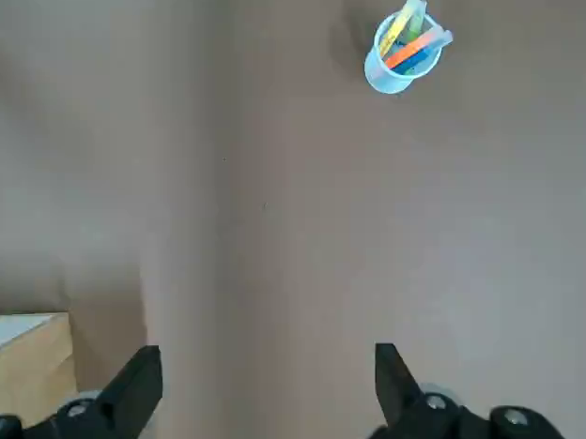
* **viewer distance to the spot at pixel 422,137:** 59.0 cm
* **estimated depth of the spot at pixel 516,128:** 58.6 cm
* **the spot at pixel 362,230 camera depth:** 60.6 cm
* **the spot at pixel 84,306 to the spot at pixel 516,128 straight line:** 78.6 cm
